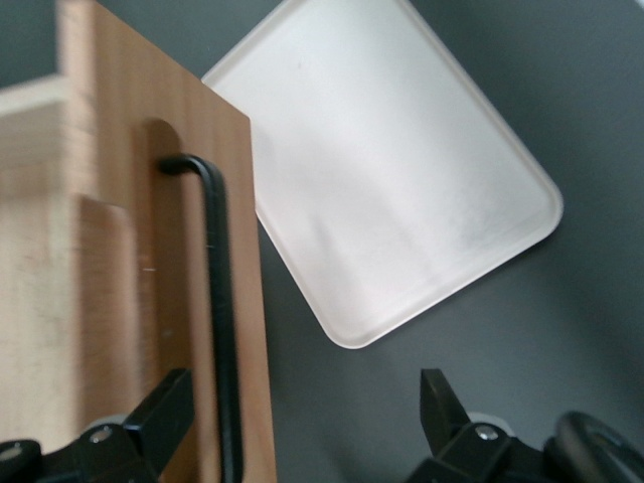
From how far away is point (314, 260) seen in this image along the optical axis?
17.20 inches

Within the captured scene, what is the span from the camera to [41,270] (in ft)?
0.82

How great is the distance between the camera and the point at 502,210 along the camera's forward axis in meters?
0.38

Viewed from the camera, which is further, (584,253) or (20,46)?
(20,46)

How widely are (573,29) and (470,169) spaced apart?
0.512 ft

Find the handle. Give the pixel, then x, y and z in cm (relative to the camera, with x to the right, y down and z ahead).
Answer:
[218,303], at (-4.6, 2.6, 16.7)

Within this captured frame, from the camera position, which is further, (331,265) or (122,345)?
(331,265)

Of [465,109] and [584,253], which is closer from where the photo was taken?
[584,253]

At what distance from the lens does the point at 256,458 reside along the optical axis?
0.687 feet

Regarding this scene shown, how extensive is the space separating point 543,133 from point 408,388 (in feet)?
0.94

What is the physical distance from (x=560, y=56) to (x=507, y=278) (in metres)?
0.22

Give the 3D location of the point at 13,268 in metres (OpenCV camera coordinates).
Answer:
(-0.209, 0.017, 0.256)

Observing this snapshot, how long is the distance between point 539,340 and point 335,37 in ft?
1.26

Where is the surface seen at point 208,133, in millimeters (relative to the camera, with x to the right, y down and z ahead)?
(-67, -62, 220)

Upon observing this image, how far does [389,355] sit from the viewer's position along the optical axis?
409 millimetres

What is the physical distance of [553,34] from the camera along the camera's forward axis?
365 millimetres

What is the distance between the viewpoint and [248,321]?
22.8 centimetres

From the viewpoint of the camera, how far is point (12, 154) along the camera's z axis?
24.4 centimetres
